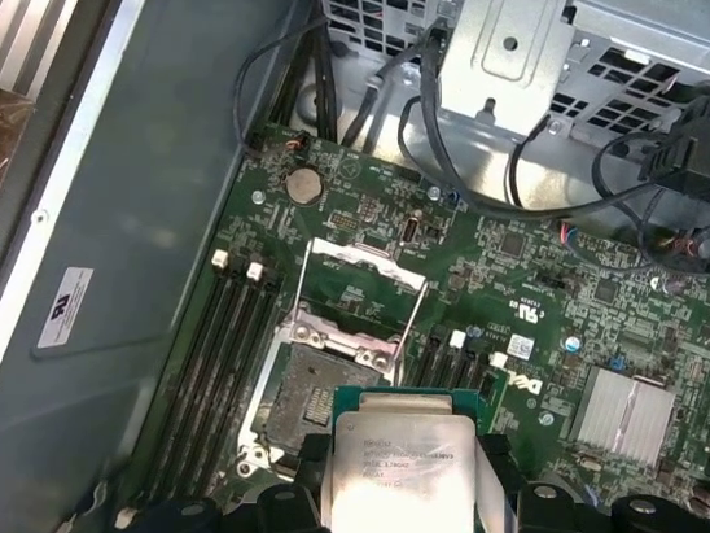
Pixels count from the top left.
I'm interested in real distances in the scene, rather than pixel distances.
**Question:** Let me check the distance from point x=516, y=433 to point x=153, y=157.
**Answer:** 23.1 centimeters

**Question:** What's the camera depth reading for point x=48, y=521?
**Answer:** 23.9 centimeters

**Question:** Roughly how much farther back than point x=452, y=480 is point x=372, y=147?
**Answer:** 15.6 centimeters

